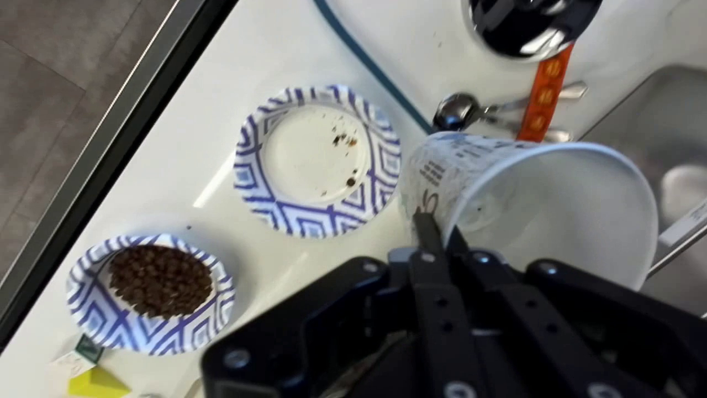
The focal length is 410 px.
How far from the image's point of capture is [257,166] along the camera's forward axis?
1.224 ft

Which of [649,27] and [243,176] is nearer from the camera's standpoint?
[243,176]

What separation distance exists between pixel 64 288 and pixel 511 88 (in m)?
0.495

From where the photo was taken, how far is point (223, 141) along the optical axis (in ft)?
1.230

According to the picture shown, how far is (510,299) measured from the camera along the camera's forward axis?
0.324 ft

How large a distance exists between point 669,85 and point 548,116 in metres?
0.119

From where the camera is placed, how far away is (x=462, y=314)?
0.093m

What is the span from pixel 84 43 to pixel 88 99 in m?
0.153

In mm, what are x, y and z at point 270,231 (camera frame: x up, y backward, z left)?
(-32, -428, 91)

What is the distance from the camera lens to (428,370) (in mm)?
74

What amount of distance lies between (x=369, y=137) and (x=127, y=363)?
0.388 m

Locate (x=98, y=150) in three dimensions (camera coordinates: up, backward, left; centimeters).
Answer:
(5.0, -40.3, 25.7)

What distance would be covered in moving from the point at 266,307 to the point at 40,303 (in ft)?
0.757

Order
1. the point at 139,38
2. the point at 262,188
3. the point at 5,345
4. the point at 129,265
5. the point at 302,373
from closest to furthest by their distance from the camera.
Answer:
the point at 302,373
the point at 262,188
the point at 129,265
the point at 5,345
the point at 139,38

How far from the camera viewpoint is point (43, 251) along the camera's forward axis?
1.355ft

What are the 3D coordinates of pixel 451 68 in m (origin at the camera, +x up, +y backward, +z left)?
(0.123, -0.377, -0.088)

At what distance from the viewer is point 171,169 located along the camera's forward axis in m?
0.379

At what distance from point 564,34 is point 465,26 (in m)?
0.090

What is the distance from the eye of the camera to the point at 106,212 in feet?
1.270

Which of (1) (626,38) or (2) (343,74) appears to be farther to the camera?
(1) (626,38)

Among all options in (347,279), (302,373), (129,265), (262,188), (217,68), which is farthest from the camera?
(129,265)

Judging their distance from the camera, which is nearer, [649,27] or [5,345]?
[649,27]

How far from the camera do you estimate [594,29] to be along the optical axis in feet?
1.253
